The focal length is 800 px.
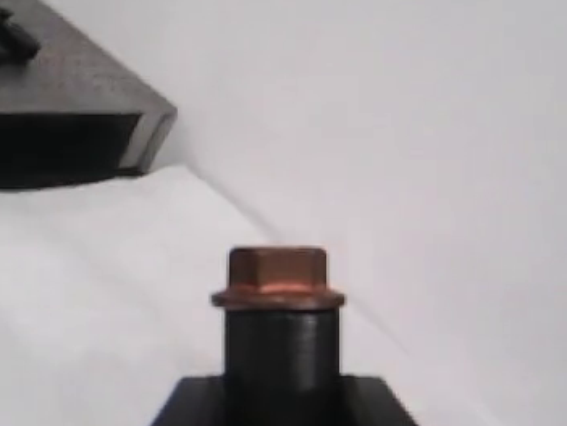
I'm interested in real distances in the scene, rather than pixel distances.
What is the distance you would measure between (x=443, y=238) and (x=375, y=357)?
0.129 meters

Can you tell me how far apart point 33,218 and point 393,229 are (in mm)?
337

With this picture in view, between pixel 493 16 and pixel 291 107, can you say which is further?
pixel 291 107

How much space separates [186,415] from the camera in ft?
0.328

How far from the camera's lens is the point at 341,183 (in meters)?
0.797

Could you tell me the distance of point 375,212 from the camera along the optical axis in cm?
78.2

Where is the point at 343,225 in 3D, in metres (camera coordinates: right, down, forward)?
(0.060, 0.012, 0.801)

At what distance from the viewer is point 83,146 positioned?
0.771 metres

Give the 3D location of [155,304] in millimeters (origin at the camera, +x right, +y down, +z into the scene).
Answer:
(-101, 72, 629)

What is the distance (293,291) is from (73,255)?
53.6 centimetres

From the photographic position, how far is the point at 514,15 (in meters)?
0.700

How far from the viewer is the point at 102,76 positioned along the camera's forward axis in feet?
2.752

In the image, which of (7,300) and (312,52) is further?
(312,52)

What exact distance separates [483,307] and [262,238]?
0.772 feet

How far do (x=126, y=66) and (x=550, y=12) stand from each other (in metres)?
0.459

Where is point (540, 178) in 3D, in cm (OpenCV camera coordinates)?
(22.4, -3.0, 70.4)

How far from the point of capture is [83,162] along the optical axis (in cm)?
78.7

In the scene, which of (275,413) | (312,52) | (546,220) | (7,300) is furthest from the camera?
(312,52)

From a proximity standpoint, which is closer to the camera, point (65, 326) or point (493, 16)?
point (65, 326)

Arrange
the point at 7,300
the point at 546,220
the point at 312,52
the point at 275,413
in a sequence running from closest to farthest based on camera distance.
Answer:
the point at 275,413, the point at 7,300, the point at 546,220, the point at 312,52

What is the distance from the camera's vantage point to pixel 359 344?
0.746 meters

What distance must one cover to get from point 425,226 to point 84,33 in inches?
18.07

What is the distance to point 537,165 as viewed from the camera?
0.704 metres
